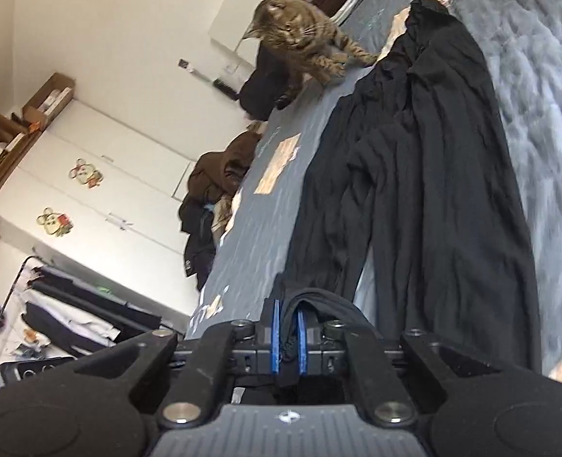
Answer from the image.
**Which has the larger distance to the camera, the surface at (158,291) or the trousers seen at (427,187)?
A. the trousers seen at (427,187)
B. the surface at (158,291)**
B. the surface at (158,291)

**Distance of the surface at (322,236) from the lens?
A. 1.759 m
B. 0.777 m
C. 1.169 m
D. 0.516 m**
D. 0.516 m

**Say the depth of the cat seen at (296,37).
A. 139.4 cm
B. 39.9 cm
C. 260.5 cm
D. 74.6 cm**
D. 74.6 cm

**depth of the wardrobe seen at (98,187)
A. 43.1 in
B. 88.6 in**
B. 88.6 in

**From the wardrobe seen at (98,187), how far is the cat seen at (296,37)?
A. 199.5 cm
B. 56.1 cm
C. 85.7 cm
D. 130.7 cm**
A. 199.5 cm

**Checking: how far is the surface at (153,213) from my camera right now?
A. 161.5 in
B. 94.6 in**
B. 94.6 in

